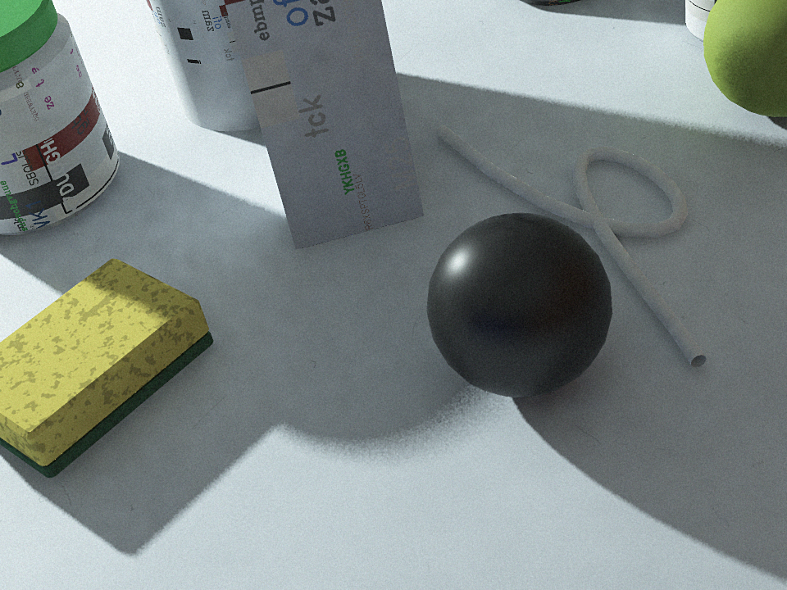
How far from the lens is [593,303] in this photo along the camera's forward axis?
0.430 m

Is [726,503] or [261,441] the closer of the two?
[726,503]

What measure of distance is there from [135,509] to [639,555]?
0.181 metres

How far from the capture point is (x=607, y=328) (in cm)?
44.2

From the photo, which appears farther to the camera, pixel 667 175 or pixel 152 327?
pixel 667 175

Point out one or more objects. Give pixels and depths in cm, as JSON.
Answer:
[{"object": "sponge", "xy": [93, 362], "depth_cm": 48.4}]

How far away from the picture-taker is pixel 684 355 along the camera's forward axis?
468 mm

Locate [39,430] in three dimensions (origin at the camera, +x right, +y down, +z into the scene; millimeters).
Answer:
(-130, 50, 463)

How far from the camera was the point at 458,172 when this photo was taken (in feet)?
1.899

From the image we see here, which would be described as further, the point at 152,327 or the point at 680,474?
the point at 152,327

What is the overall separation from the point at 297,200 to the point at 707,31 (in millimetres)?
196

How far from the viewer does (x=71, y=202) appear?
59.4 cm

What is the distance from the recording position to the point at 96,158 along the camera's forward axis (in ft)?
1.963

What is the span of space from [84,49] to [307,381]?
13.15 inches

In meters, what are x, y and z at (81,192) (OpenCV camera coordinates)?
(-0.148, -0.048, 0.595)

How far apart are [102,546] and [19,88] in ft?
0.711

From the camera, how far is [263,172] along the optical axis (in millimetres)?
606

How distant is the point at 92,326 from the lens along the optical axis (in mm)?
501
